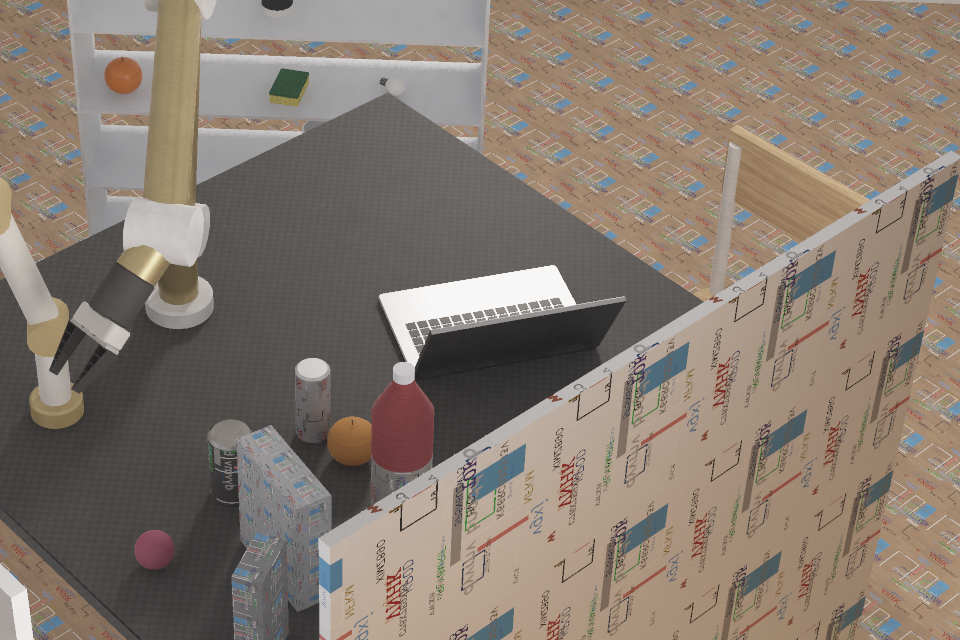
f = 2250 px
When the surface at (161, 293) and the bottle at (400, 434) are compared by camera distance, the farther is the surface at (161, 293).
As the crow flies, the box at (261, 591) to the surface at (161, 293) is 0.80 m.
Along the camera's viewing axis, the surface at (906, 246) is 3.19 m out.
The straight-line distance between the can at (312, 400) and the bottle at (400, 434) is 0.29 m.
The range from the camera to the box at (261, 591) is 2.96 m.
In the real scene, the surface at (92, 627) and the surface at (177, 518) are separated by 1.14 m, point to point.
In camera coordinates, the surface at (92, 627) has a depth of 4.35 m.
